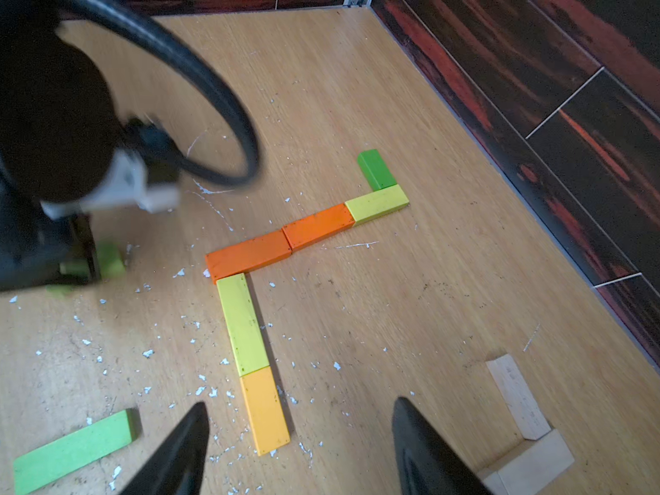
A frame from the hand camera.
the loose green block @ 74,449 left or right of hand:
left
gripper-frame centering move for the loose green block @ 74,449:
left by 0.168 m and down by 0.134 m
